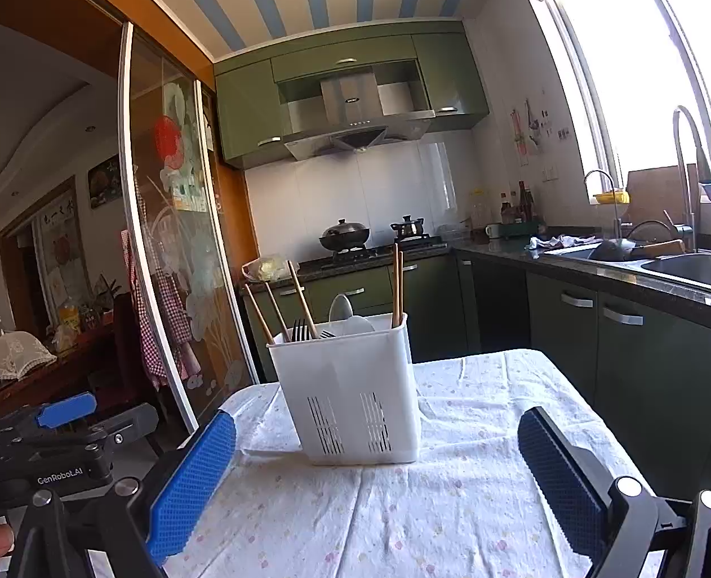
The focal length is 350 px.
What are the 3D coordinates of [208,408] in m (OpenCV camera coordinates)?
(-0.651, 0.509, 1.364)

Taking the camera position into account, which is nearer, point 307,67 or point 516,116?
point 516,116

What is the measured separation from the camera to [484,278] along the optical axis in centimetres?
150.6

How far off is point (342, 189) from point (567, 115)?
5.216 ft

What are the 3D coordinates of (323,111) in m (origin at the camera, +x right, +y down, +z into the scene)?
(-0.251, -1.328, 2.345)

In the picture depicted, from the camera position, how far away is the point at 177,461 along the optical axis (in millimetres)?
80

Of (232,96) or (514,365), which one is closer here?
(514,365)

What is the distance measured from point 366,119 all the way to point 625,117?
4.933 feet

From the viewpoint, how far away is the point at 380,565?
0.213 metres

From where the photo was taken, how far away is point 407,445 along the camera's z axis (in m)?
0.339

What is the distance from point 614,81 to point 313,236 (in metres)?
2.128

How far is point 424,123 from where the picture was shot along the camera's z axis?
2.014 metres

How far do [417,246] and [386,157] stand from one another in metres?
0.781

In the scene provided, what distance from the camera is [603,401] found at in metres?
0.665

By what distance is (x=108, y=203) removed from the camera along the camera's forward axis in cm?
244.6

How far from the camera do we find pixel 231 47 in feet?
5.908

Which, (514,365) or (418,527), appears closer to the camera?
(418,527)

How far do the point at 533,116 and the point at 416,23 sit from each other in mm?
1077

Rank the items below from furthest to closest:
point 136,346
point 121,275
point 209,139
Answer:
point 121,275
point 209,139
point 136,346

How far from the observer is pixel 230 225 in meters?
2.132

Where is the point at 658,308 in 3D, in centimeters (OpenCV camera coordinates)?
(54.4, 2.1, 44.9)

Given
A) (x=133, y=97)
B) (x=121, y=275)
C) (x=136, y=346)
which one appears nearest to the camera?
(x=133, y=97)

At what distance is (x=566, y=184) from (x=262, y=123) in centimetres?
182.3
